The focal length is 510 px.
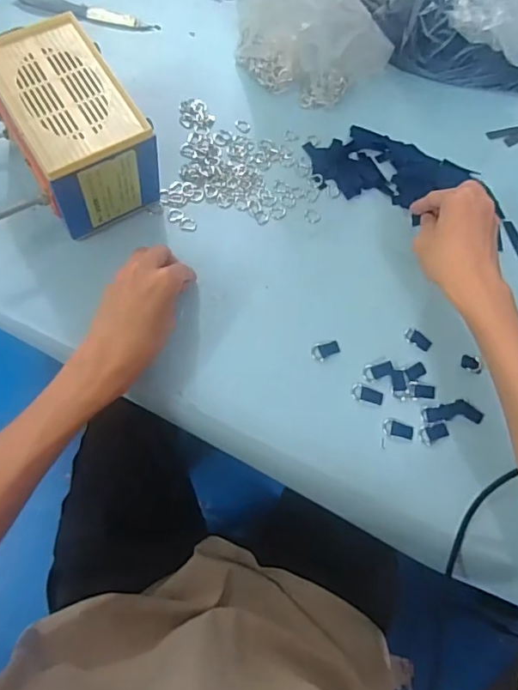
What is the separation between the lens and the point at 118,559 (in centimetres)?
64.1

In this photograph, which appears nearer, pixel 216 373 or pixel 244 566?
pixel 216 373

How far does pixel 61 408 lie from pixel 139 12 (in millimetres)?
574

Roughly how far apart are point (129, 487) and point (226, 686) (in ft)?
0.978

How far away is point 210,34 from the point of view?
2.168 feet

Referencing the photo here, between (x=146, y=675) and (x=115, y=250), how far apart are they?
405 millimetres

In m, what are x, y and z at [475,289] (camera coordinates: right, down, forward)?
(0.190, -0.050, 0.460)

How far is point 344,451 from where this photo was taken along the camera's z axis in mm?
526

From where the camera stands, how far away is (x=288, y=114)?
635 mm

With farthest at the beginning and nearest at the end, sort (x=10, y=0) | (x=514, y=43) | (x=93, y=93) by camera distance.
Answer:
(x=10, y=0)
(x=514, y=43)
(x=93, y=93)

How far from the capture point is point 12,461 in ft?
1.318

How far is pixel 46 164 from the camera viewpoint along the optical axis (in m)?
0.430

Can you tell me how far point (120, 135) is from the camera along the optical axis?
1.492 feet

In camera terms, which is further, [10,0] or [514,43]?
[10,0]

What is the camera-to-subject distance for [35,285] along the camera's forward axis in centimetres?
53.0

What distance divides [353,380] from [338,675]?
0.307 m

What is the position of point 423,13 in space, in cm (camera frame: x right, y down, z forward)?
(19.9, -40.1, 59.3)

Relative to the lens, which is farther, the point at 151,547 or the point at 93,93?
the point at 151,547

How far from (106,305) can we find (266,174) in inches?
10.80

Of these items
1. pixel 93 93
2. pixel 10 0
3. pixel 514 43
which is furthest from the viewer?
pixel 10 0

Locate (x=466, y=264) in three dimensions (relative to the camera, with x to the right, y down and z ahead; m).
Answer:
(0.187, -0.074, 0.470)

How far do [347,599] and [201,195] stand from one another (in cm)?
49.9

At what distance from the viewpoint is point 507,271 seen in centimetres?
61.0
